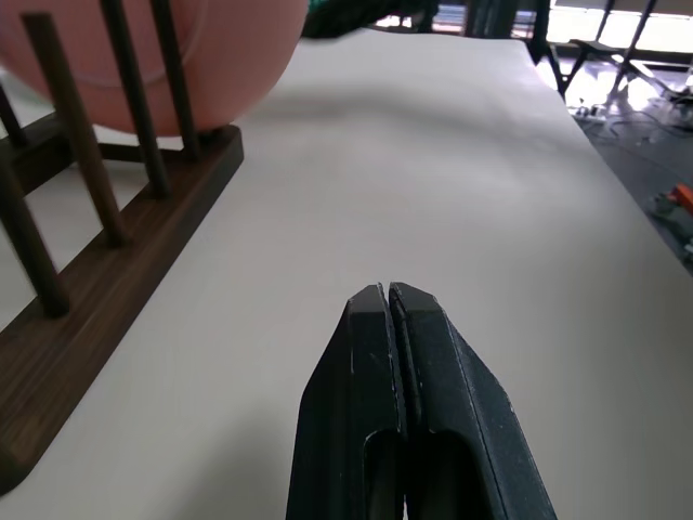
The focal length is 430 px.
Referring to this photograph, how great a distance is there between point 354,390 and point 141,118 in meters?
0.16

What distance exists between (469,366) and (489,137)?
11.35 inches

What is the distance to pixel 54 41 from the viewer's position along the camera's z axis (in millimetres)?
128

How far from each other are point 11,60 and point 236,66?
4.62 inches

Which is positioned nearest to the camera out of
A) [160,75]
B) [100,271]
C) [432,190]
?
[100,271]

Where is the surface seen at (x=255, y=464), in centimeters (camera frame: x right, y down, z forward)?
(-2.6, 5.7, 12.0)

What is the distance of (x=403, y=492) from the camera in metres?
0.06

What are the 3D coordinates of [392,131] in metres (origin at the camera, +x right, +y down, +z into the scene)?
(0.033, -0.097, 0.317)

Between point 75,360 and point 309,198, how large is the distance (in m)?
0.14

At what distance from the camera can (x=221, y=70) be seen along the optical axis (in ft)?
0.70

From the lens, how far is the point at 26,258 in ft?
0.41

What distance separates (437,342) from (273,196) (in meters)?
0.18

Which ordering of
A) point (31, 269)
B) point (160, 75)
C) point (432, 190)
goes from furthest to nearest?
point (432, 190)
point (160, 75)
point (31, 269)

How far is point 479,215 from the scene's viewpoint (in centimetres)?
23.2

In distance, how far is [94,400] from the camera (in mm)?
134

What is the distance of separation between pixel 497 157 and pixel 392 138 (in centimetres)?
7.4

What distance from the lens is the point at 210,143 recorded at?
0.804ft

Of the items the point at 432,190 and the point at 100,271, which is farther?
the point at 432,190

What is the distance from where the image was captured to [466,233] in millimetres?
218

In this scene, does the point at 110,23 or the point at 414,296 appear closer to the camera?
the point at 414,296

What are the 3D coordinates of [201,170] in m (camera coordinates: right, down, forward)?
(-0.075, -0.048, 0.221)

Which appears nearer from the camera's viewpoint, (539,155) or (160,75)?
(160,75)

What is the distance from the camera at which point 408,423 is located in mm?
61
